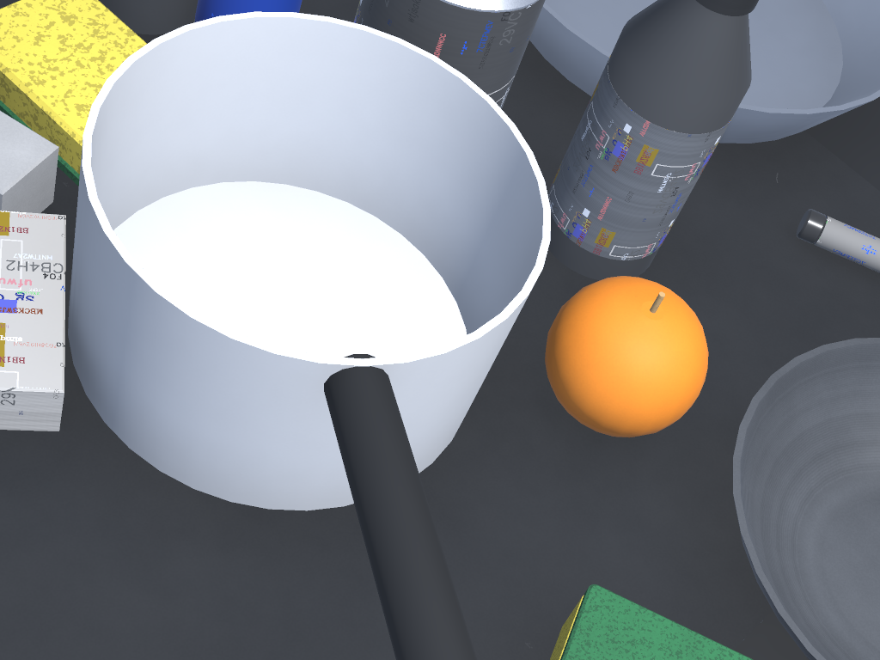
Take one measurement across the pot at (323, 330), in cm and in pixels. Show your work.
Real size ≈ 15.7 cm
Opposite edges: (70, 286), (493, 361)
Apparent size = √((493 - 70)² + (361 - 286)²) = 430 px
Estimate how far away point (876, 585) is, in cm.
63.2
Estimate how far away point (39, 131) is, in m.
0.655
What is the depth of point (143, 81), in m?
0.590
